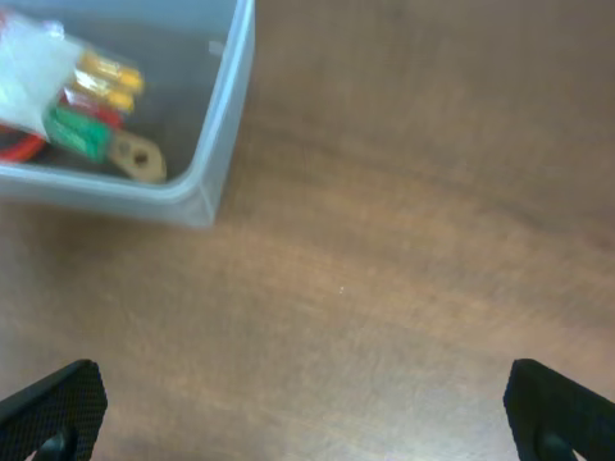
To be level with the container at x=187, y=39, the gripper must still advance 11.9 inches.
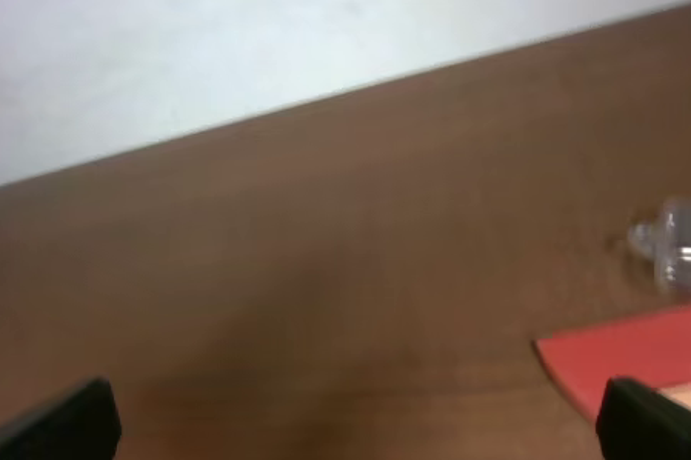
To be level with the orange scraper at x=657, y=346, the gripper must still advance 6.1 inches.
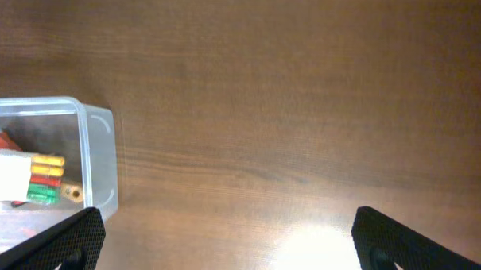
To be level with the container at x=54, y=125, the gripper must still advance 11.8 inches.
